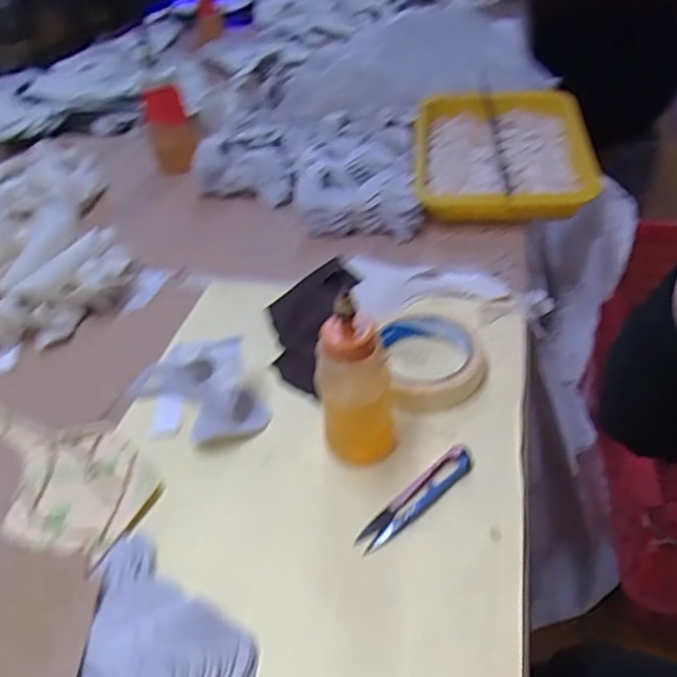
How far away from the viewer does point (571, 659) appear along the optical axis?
0.512 metres

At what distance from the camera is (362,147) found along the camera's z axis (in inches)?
27.68

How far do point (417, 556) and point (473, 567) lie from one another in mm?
35

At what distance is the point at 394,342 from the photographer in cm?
52.6

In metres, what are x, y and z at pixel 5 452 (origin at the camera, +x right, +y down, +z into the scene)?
(-0.261, 0.089, 0.470)

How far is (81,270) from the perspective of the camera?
589 mm

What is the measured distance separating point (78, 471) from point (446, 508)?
274 mm

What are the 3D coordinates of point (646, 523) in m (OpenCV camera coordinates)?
(0.337, 0.203, 0.656)

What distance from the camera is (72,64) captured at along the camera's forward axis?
5.015 feet

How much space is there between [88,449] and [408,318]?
0.282 meters

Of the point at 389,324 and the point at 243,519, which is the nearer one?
the point at 243,519

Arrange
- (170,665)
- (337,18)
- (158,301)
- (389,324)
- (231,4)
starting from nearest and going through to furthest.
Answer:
(170,665) < (389,324) < (158,301) < (337,18) < (231,4)

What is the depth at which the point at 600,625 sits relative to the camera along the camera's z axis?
977 mm

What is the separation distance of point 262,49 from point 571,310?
1125mm

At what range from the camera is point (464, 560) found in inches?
14.57

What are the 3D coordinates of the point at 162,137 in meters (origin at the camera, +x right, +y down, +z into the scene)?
(-0.250, -0.286, 0.851)

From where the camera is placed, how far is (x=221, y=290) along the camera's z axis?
605 millimetres

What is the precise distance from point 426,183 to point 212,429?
1.270ft

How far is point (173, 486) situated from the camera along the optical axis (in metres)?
0.434

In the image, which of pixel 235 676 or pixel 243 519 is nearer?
pixel 235 676

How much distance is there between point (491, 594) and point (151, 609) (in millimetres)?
199

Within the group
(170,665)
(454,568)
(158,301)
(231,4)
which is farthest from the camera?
(231,4)

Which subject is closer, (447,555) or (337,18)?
(447,555)
